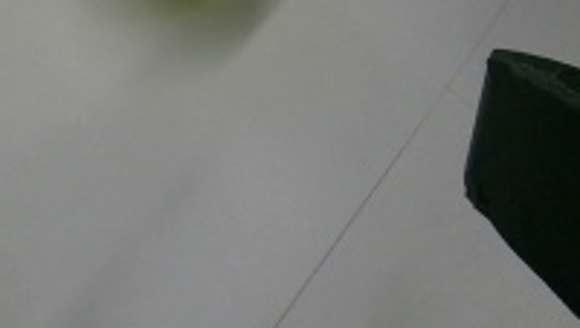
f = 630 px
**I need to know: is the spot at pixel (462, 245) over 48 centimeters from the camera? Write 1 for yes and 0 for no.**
0

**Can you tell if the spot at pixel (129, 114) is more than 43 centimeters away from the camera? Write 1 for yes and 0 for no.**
0

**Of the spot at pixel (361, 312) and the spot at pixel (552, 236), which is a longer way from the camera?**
The spot at pixel (361, 312)

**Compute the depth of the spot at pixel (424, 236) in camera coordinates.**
21.7 centimeters

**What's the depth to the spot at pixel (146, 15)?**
21.7 centimeters

